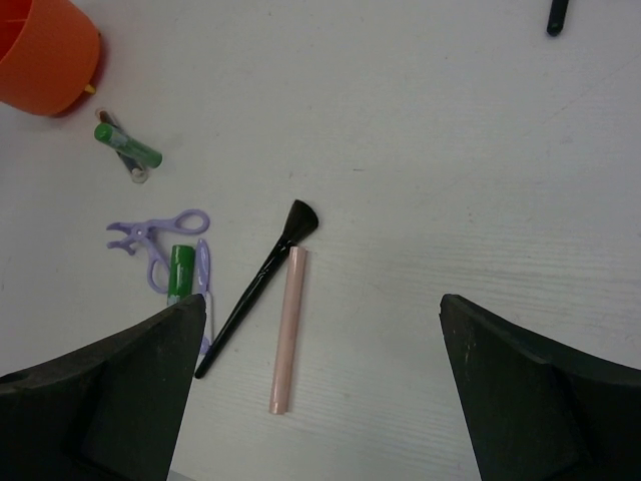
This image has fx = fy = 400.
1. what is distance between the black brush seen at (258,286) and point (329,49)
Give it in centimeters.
22.6 cm.
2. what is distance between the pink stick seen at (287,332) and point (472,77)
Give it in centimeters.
24.4 cm.
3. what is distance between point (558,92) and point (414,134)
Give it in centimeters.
10.3 cm.
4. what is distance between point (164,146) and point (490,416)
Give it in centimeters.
40.8 cm.
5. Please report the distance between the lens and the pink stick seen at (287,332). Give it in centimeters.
30.6 cm.
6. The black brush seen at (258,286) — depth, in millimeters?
327 mm.
